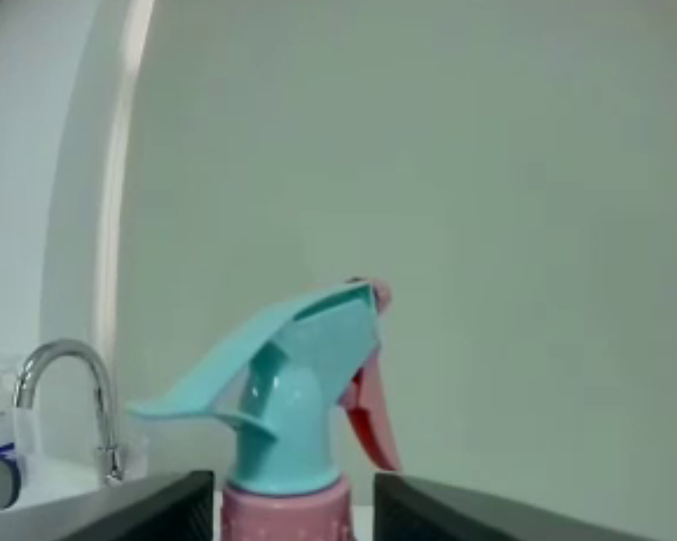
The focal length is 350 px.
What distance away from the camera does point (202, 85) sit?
2.591 feet

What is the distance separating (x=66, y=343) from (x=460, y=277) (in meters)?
0.607

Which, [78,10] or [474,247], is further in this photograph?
[78,10]

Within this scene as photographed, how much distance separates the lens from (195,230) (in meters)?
0.716

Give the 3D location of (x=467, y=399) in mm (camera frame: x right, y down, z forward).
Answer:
(226, 218, 578)

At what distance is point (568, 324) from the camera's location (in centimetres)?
57.3

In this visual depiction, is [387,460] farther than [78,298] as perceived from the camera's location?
No

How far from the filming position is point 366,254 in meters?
0.650

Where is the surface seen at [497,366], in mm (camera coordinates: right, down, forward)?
(277, 161, 580)

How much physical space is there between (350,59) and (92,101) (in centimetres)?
62.3

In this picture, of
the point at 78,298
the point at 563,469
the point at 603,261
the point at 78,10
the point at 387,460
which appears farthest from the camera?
the point at 78,10

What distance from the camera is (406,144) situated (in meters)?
0.677

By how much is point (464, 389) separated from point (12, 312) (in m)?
0.895

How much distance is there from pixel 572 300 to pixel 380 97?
533 mm

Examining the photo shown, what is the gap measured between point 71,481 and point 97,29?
105.7 centimetres

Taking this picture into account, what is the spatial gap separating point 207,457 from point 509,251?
0.699m

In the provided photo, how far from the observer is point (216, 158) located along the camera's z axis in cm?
74.0

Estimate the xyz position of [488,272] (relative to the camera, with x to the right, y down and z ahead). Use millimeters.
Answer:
(264, 2, 611)

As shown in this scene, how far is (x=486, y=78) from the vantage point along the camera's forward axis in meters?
0.677

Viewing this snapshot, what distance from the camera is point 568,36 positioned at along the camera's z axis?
2.188ft

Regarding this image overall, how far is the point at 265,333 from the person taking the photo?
0.084 m

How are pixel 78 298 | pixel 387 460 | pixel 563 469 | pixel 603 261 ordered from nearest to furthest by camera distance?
pixel 387 460, pixel 563 469, pixel 603 261, pixel 78 298

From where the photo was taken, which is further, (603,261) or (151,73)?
(151,73)
